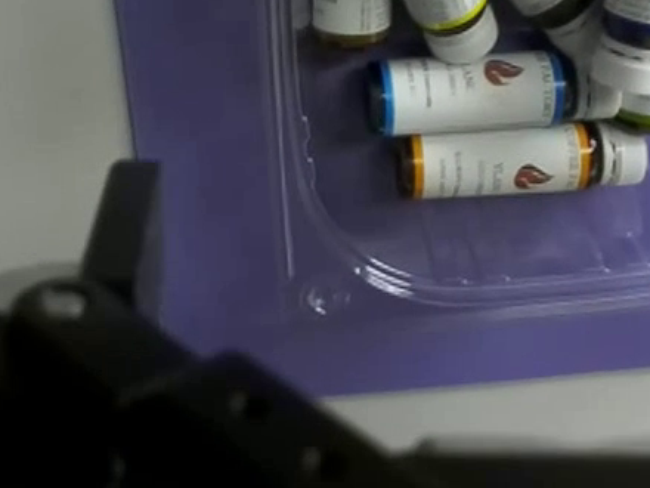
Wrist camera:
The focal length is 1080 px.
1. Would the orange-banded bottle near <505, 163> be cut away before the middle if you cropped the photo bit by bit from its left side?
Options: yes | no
no
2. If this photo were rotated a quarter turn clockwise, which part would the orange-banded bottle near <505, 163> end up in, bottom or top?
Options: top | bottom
bottom
